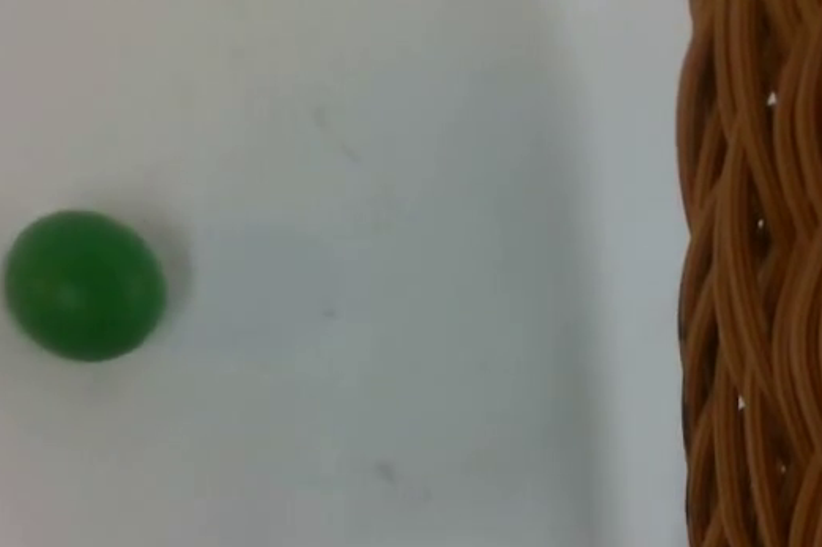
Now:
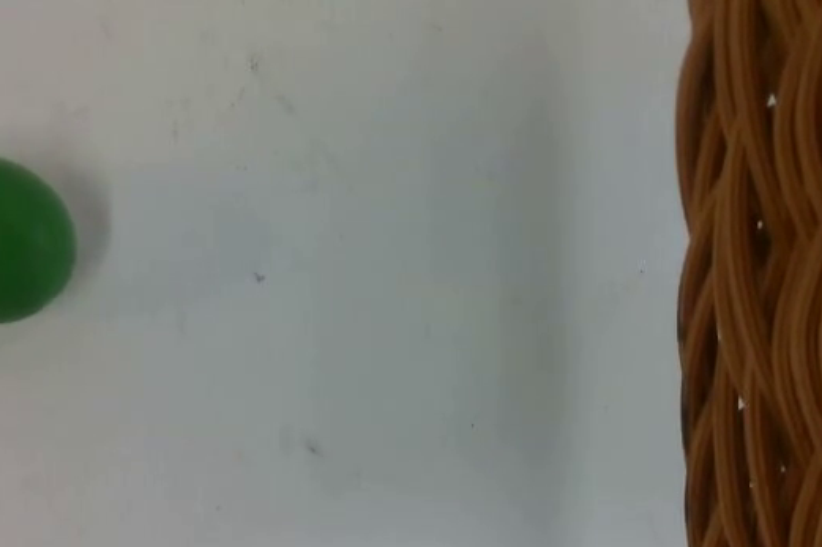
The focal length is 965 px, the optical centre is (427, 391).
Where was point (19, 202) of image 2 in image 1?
[113, 252]
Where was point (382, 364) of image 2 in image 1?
[447, 397]
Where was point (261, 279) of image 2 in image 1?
[331, 318]
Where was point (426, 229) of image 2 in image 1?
[488, 267]
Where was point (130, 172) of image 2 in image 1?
[211, 221]
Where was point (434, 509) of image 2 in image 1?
[499, 537]
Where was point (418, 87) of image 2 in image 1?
[479, 133]
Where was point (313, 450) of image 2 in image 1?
[381, 479]
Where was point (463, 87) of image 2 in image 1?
[521, 132]
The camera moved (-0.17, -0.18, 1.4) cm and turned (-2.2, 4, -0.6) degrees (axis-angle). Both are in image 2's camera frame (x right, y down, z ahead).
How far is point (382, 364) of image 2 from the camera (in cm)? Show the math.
Match in image 1: (447, 397)
Lens distortion: small
With the camera's turn undone = (447, 397) rotated by (2.2, -4, 0.6) degrees = (380, 360)
Disparity in y = 360 − 364 = -4 px, too small to triangulate
Depth ≈ 33.6 cm
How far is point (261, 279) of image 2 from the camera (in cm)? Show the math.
Match in image 1: (331, 318)
Lens distortion: small
With the camera's turn undone = (331, 318) rotated by (2.2, -4, 0.6) degrees = (263, 278)
Disparity in x = 263 − 261 = 2 px, too small to triangulate
Depth ≈ 31.9 cm
